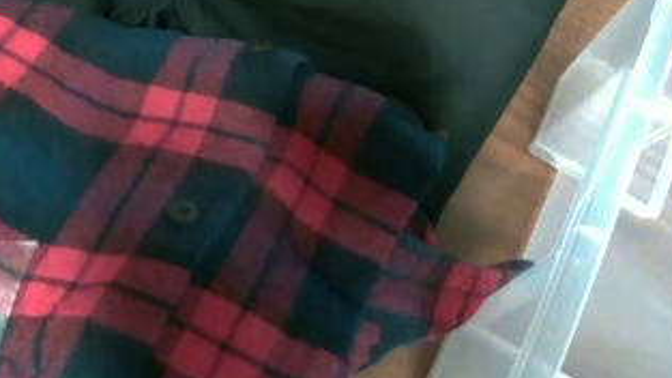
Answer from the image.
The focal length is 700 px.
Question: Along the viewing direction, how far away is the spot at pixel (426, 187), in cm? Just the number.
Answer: 25.8

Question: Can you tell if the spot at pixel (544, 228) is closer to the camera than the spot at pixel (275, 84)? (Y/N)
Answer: N

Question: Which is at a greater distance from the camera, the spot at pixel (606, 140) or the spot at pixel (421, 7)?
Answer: spot at pixel (421, 7)

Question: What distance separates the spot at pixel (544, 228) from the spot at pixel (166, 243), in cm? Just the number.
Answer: 20.3

